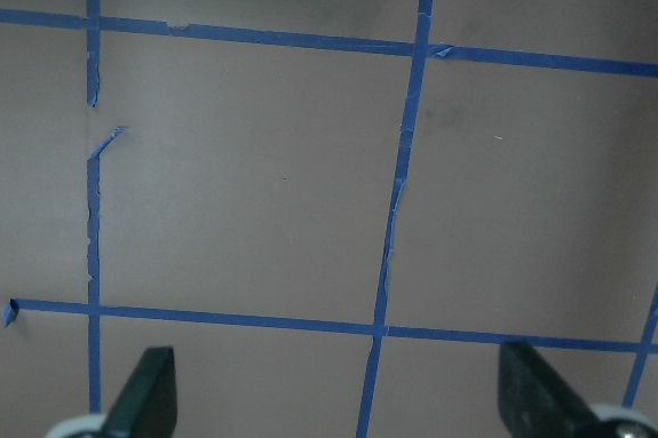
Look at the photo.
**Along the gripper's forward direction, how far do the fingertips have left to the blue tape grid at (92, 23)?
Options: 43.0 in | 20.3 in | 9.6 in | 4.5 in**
9.6 in

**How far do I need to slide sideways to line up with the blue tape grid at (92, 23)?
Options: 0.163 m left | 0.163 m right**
0.163 m left

